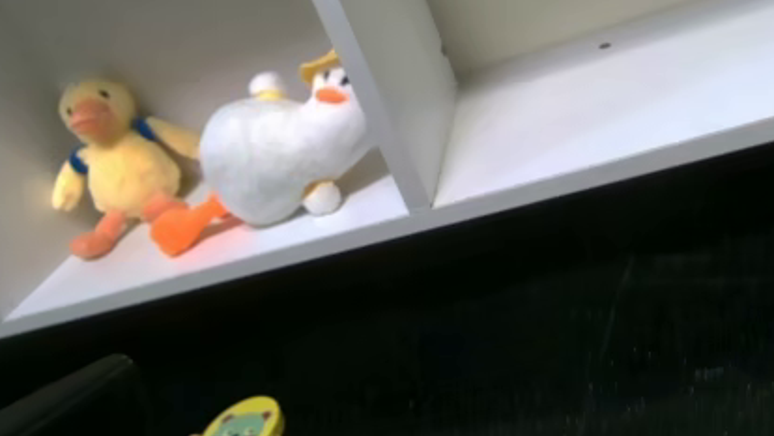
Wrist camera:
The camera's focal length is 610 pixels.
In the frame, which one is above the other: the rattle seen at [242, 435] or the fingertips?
the fingertips

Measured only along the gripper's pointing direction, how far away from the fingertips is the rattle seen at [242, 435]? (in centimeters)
15.9

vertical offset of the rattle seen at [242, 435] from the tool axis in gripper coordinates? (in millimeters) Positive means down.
210

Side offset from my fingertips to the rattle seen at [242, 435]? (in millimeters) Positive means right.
-112

